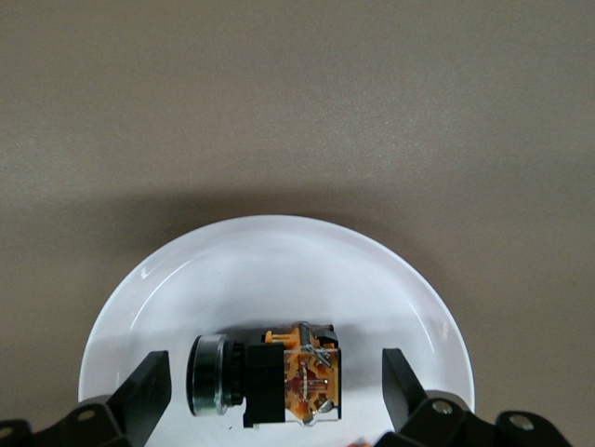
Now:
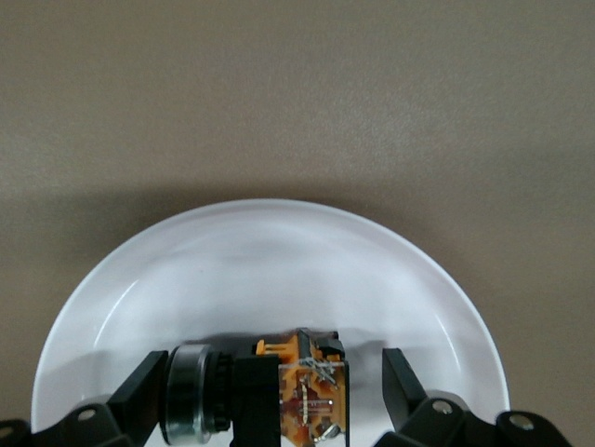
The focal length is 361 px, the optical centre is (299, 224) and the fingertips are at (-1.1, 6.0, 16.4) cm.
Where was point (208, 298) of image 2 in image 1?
[225, 295]
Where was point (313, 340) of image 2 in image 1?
[312, 331]
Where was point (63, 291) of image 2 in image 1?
[102, 288]
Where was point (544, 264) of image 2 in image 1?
[509, 269]
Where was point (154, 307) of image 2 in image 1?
[180, 302]
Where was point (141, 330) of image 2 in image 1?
[168, 320]
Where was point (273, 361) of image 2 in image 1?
[279, 348]
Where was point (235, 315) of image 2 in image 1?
[247, 309]
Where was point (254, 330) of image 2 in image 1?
[263, 322]
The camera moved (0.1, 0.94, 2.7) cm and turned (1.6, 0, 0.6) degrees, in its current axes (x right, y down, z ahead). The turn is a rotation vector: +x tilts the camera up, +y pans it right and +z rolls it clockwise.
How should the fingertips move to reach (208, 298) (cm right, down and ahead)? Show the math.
Same point in image 1: (225, 295)
Lens distortion: small
Corrected for the turn = (225, 295) rotated by (-1.6, 0, -0.6) degrees = (225, 306)
Shift in x = 225 − 208 = 17 px
Pixels from centre = 225 − 299 = -74 px
Depth = (focal length × move right − pixels from centre × move ahead) / shift = (361 × 0.1 − (-74) × 2.7) / 17 = (36.1 − (-199.8)) / 17 = 235.9 / 17 = 13.9 cm
Right of the camera = (x − centre x) × depth / focal length = (208 − 299) × 13.9 / 361 = -3.5 cm
Down from the camera = (y − centre y) × depth / focal length = (298 − 224) × 13.9 / 361 = 2.8 cm
Offset = (right, down, depth) − fingertips = (-3.5, 2.8, 13.9) − (-1.1, 6.0, 16.4) = (-2.4, -3.2, -2.5) cm
Between the fingers? no
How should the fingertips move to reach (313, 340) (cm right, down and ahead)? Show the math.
Same point in image 1: (312, 331)
Lens distortion: small
Corrected for the turn = (312, 331) rotated by (-1.6, 0, -0.6) degrees = (313, 342)
Shift in y = 342 − 340 = 2 px, too small to triangulate
Estimated depth ≈ 14.4 cm
Right of the camera = (x − centre x) × depth / focal length = (313 − 299) × 14.4 / 361 = 0.6 cm
Down from the camera = (y − centre y) × depth / focal length = (340 − 224) × 14.4 / 361 = 4.6 cm
Offset = (right, down, depth) − fingertips = (0.6, 4.6, 14.4) − (-1.1, 6.0, 16.4) = (1.7, -1.4, -2.0) cm
Between the fingers? maybe
